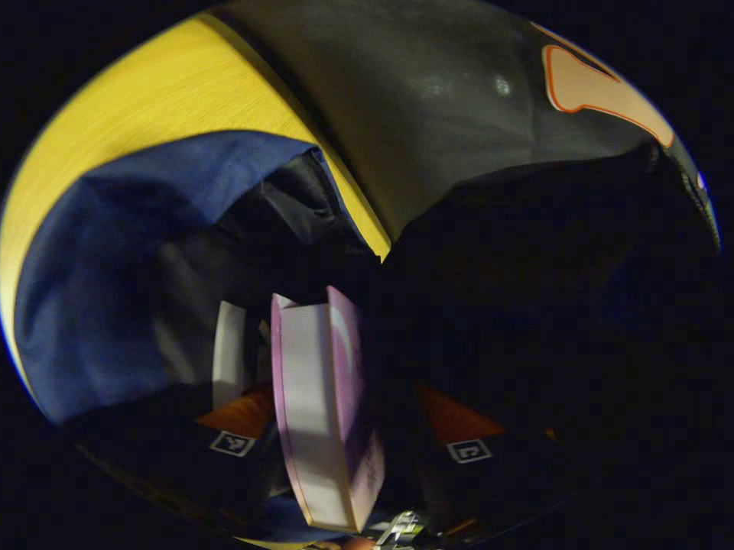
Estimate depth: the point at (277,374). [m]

Its depth is about 0.088 m.

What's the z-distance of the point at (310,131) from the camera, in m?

It's 0.293 m away.

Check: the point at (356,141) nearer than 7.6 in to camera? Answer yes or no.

no

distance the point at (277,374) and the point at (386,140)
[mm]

Looks like 334 mm.

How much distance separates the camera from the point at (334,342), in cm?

It's about 9.1 cm away.

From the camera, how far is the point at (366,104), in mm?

It's 233 mm away.

